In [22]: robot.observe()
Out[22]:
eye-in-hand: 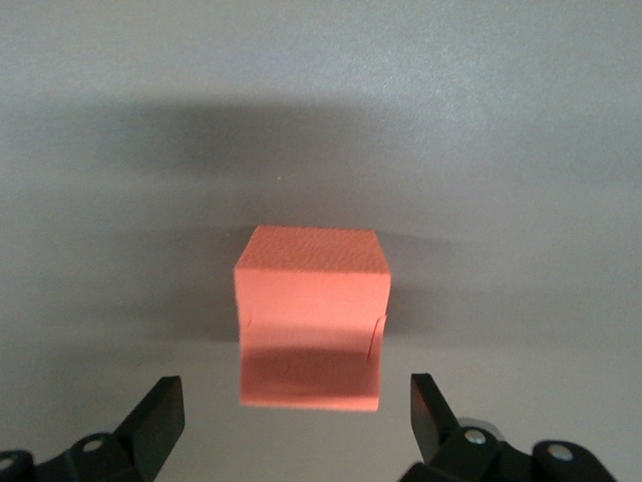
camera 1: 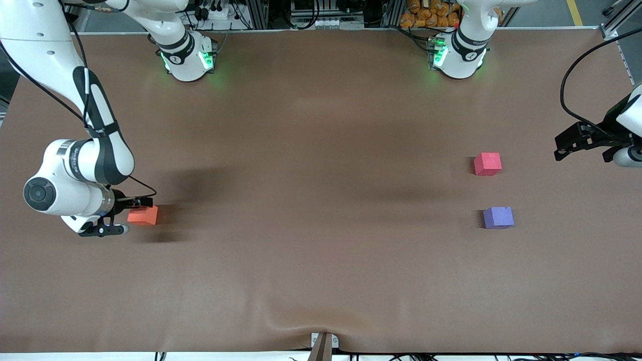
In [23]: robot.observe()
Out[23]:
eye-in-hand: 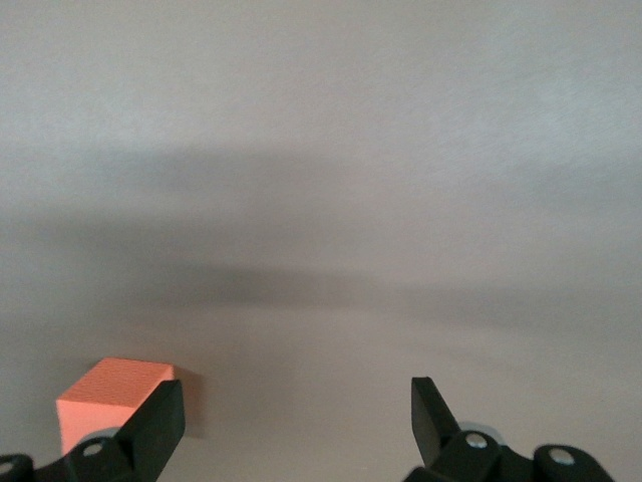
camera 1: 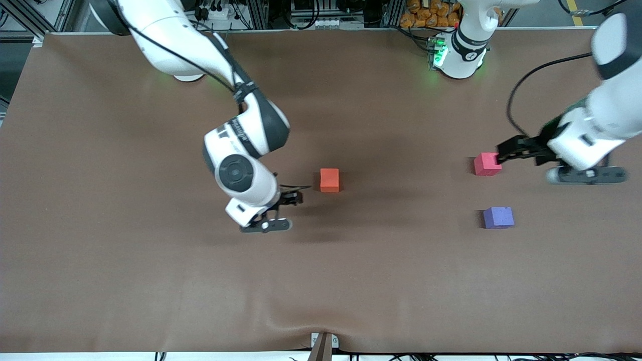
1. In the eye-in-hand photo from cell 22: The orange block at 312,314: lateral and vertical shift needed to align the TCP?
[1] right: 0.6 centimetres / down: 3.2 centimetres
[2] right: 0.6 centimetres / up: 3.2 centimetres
2
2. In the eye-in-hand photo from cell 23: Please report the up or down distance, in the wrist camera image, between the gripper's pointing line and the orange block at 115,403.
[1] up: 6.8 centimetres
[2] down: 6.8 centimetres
2
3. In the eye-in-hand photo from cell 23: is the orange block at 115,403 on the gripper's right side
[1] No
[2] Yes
1
